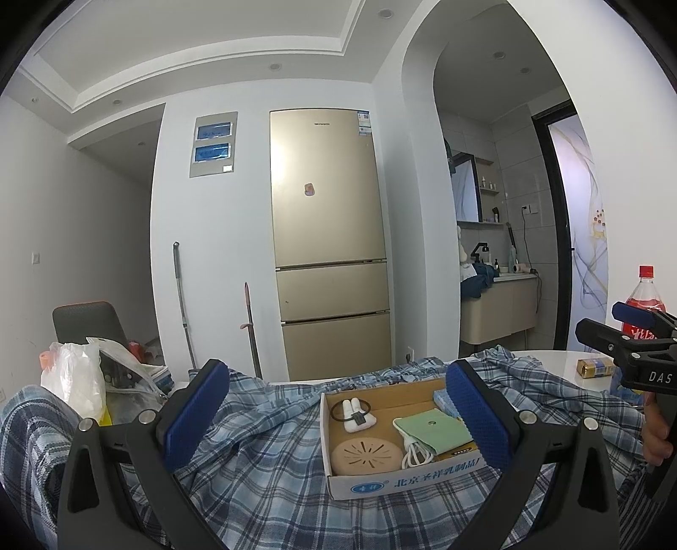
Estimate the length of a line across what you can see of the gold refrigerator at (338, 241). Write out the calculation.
True size ~ 50.8 cm
Edge pixels: (274, 246), (383, 238)
Size in the image = sqrt((383 - 274)**2 + (246 - 238)**2) = 109 px
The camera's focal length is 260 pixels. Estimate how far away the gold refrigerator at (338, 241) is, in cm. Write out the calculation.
Distance from the camera = focal length * true size / size in the image = 260 * 50.8 / 109 = 121.2 cm
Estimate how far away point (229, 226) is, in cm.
154.3
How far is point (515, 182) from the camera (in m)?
1.783
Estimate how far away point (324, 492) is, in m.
0.203
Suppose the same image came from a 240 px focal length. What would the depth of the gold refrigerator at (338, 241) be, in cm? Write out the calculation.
Distance from the camera = focal length * true size / size in the image = 240 * 50.8 / 109 = 111.9 cm
